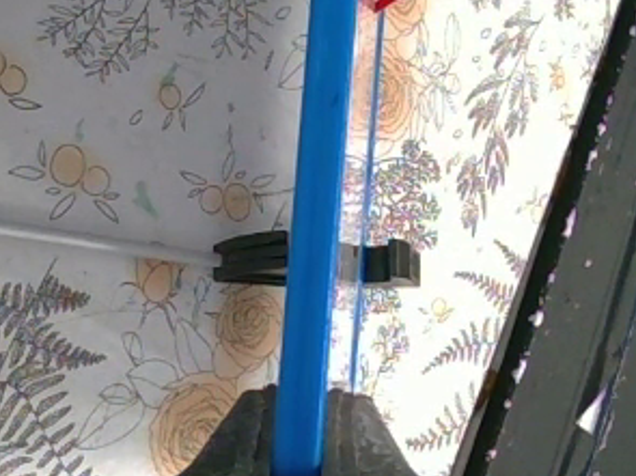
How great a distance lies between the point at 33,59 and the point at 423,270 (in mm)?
170

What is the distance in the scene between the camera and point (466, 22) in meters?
0.39

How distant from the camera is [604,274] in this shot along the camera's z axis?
43.7 cm

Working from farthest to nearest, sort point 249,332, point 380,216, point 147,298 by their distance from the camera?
1. point 380,216
2. point 249,332
3. point 147,298

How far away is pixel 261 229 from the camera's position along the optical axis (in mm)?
324

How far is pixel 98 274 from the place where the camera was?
28.7cm

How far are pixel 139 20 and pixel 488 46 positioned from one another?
0.16 meters

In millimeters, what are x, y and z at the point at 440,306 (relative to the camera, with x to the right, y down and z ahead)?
(50, 28, 376)

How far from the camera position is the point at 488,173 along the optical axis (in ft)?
1.30

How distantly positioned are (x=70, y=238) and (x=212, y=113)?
6.7 cm

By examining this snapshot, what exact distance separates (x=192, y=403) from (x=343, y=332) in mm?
68

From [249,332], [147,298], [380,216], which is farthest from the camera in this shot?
[380,216]

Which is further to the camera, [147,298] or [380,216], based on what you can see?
[380,216]

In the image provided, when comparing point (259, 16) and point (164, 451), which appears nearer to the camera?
point (164, 451)

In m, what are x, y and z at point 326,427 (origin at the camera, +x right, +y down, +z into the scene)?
(0.001, 0.025, 0.119)

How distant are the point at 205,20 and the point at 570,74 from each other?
192 mm

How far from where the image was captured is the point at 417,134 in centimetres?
37.3

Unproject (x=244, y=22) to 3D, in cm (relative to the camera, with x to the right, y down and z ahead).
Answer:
(-2.5, -7.4, 32.4)

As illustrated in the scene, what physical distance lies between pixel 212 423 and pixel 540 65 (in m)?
0.22

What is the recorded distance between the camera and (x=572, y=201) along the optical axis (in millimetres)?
429

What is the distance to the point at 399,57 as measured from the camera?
0.37 m

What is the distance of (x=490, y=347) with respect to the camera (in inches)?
15.43
